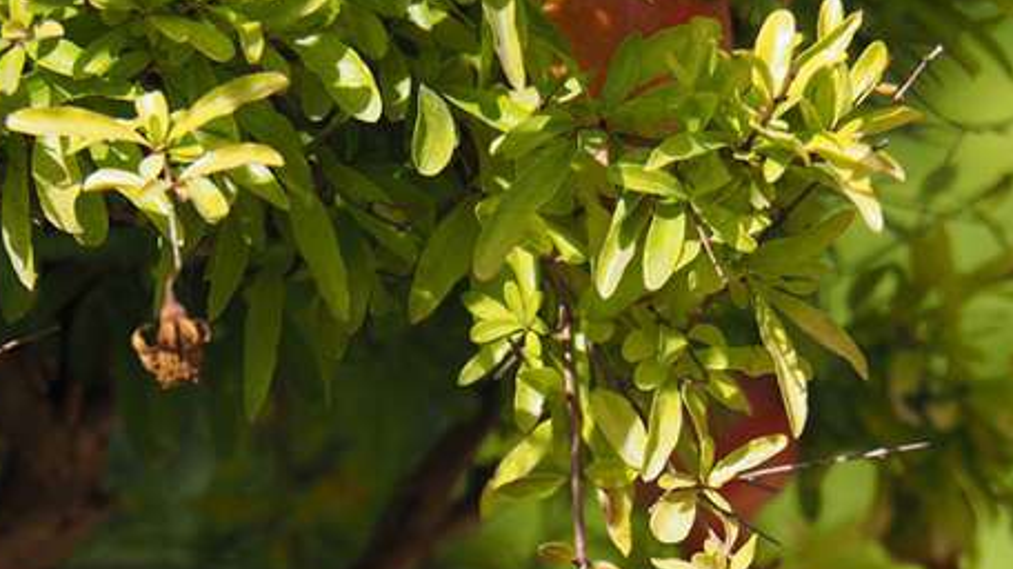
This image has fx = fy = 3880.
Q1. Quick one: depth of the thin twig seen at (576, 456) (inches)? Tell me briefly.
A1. 30.2 inches, roughly.

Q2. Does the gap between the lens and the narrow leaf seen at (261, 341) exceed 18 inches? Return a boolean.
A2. True

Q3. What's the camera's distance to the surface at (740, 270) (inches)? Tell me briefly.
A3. Roughly 30.5 inches.

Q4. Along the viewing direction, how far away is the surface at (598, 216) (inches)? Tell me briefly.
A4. The surface at (598, 216) sits about 30.2 inches away.

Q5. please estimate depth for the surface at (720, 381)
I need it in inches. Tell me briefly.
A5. Looks like 30.7 inches.

